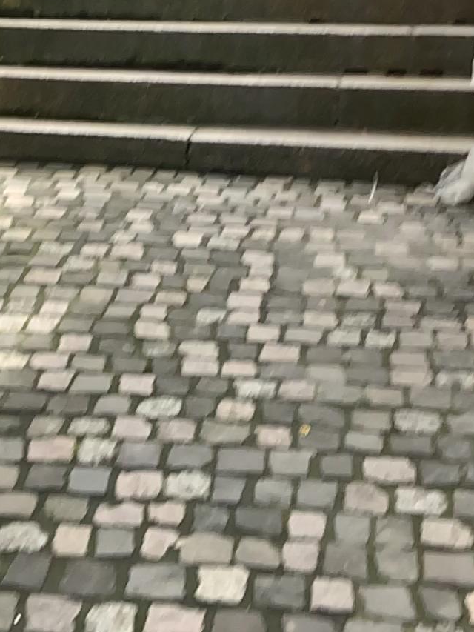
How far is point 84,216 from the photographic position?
381 cm

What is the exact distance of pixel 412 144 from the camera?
14.1 ft

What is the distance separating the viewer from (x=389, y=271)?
3428mm

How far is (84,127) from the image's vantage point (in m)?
4.50

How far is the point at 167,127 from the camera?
14.8 ft

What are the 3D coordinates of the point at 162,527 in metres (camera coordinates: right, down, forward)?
(-0.14, 0.41, 2.31)

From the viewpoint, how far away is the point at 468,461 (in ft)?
8.36

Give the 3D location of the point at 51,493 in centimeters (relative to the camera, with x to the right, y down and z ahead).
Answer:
(-38, 36, 240)

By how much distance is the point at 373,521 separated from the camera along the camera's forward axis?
2.35 metres

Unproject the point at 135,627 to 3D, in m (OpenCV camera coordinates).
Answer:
(-0.18, 0.53, 2.05)

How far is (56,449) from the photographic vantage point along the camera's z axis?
2551 mm

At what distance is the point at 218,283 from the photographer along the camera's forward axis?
335 cm
